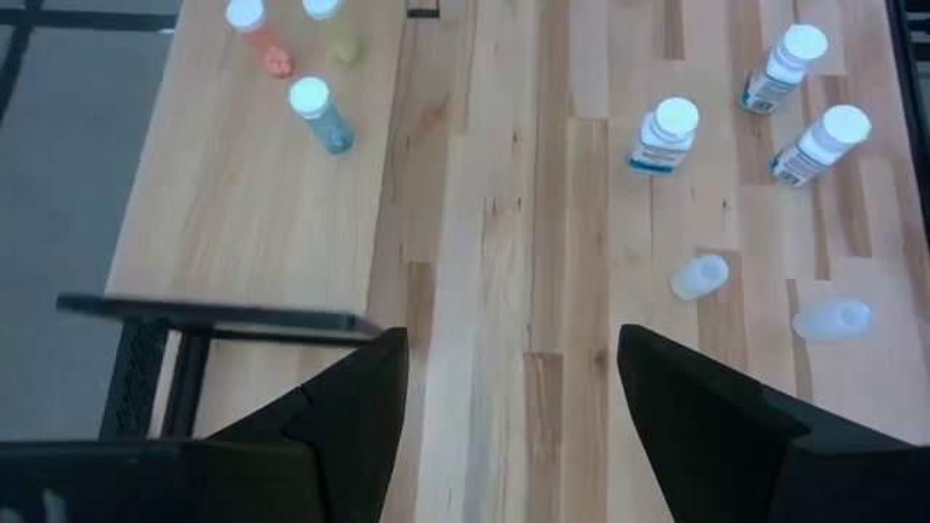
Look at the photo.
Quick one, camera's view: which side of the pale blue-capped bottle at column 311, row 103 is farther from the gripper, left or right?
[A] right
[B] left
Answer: [B] left
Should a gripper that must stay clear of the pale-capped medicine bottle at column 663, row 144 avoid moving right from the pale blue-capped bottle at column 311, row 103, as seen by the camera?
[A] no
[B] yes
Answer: [B] yes
